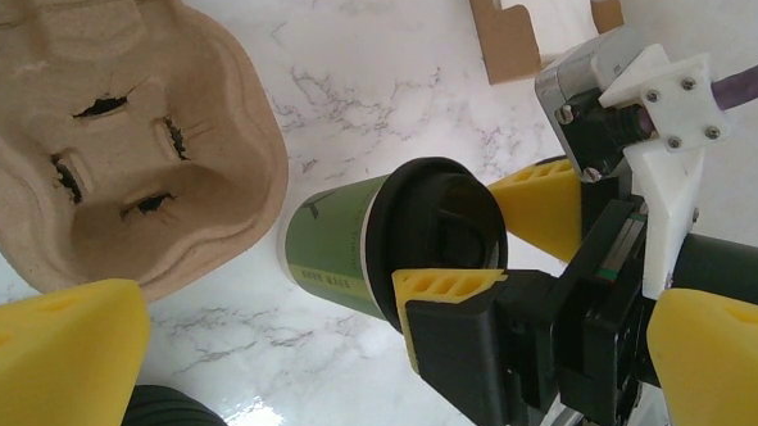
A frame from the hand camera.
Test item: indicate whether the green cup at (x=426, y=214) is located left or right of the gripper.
Right
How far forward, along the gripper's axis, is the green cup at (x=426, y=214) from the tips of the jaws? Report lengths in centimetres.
11.3 centimetres
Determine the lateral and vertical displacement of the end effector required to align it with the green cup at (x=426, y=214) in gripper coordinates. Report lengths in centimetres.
Right 1.1 centimetres / down 6.1 centimetres
